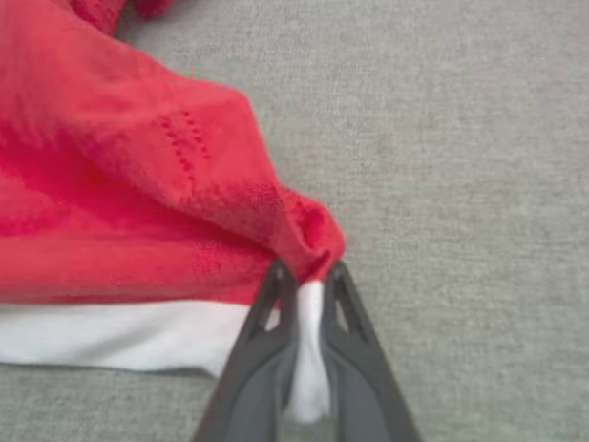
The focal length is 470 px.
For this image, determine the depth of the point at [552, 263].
4.6 in

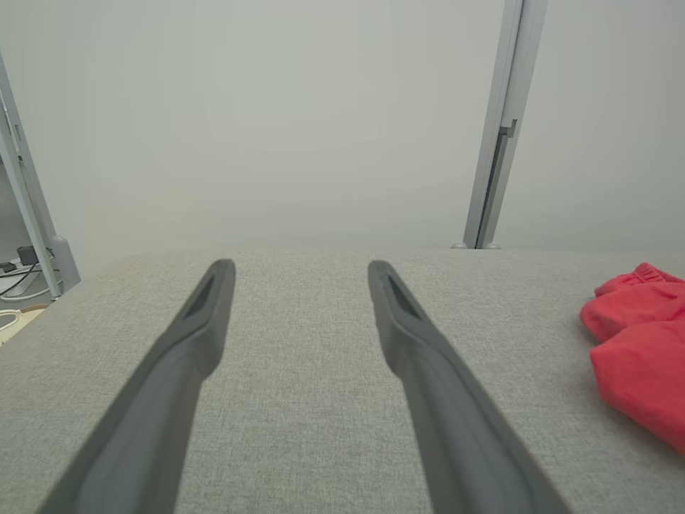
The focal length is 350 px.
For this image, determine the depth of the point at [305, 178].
29.4 in

